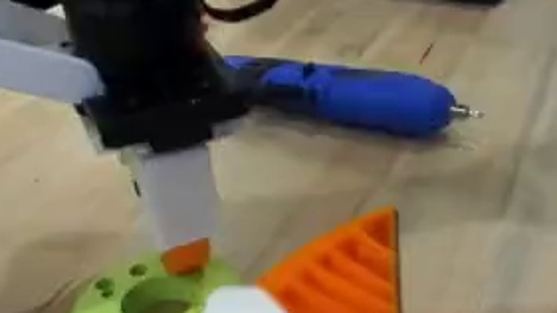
<question>Which one is less deep in the scene, pixel [280, 12] or pixel [556, 272]?</question>
<answer>Pixel [556, 272].</answer>
<question>Which one is less deep in the scene, pixel [468, 102] or pixel [446, 12]?</question>
<answer>Pixel [468, 102].</answer>
<question>Which one is less deep in the scene, pixel [334, 125] or pixel [8, 248]?</question>
<answer>Pixel [8, 248].</answer>
